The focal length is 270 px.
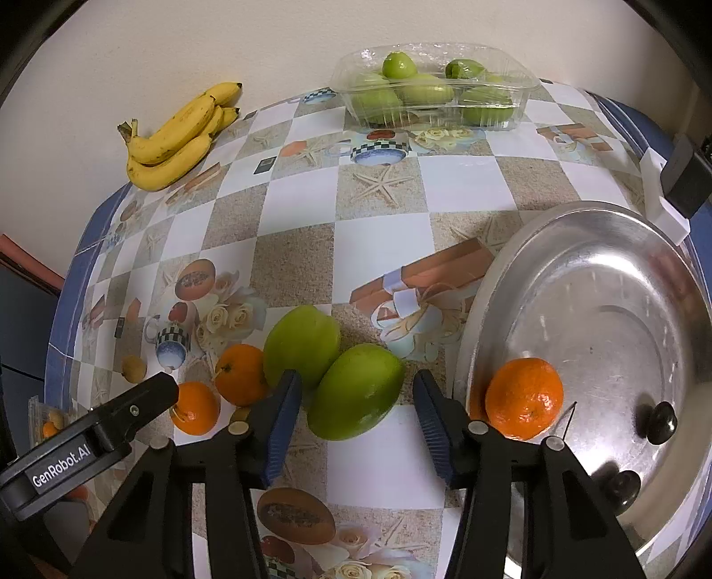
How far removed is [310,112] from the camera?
0.884ft

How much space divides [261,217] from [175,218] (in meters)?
0.139

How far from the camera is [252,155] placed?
258mm

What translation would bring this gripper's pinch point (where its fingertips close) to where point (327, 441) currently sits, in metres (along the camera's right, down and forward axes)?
(-0.017, 0.041, 0.014)

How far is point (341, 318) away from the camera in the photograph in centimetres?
16.7

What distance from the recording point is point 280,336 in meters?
0.136

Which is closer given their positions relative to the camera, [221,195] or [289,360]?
[289,360]

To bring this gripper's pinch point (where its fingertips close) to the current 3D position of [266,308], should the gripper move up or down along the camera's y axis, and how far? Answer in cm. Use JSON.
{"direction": "up", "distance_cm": 3.5}

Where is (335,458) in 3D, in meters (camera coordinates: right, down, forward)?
(-0.011, 0.087, 0.138)

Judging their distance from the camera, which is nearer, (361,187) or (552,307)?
(552,307)

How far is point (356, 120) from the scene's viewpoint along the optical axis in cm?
22.4

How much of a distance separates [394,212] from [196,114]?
1.000 feet

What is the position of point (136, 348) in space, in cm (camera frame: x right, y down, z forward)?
(-22.1, 4.2, 20.9)

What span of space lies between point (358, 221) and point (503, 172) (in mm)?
125

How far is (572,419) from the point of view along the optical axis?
0.110m

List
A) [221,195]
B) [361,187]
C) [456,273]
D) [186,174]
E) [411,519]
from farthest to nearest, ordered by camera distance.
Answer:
[186,174] > [221,195] > [361,187] > [456,273] > [411,519]

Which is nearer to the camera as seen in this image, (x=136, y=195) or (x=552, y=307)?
(x=552, y=307)

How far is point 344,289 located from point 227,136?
32.1 centimetres

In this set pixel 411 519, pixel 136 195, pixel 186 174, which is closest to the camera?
pixel 411 519

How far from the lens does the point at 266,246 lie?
0.661 ft

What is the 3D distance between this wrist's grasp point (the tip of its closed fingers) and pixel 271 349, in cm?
4.7

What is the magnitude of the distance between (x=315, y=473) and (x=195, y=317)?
15.2 centimetres

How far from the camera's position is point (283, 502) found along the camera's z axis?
134 millimetres

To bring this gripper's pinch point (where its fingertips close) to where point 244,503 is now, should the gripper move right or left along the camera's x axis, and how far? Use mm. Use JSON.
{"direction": "left", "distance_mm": 27}

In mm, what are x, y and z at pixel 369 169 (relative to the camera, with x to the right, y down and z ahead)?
(12, -111, 203)

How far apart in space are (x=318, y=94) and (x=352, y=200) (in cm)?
23.2

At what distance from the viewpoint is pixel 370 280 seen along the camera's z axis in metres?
0.170
